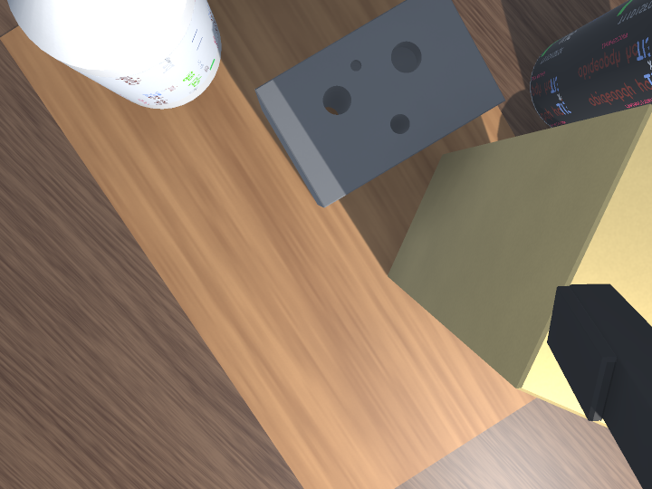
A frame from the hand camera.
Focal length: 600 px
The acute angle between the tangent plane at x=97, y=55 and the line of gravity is 33°.
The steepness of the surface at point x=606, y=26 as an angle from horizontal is 90°.
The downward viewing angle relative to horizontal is 84°.
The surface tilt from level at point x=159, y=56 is 90°.
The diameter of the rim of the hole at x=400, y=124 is 0.3 inches.
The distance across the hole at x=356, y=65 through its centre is 0.2 inches.
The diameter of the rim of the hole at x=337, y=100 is 0.5 inches.
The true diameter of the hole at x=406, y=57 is 0.5 inches.
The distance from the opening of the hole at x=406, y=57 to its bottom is 0.4 inches.
